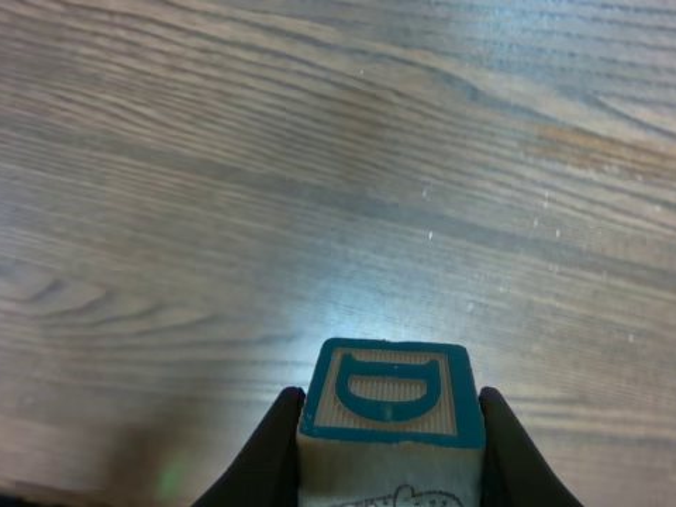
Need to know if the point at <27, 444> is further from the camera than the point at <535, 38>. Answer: Yes
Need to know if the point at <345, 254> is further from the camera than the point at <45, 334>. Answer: No
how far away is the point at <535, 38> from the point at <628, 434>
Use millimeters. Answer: 241
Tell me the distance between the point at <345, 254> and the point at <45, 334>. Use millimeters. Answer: 202
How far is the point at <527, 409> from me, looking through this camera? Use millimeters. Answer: 273
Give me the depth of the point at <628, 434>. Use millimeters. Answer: 269
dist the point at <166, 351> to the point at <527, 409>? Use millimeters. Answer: 227
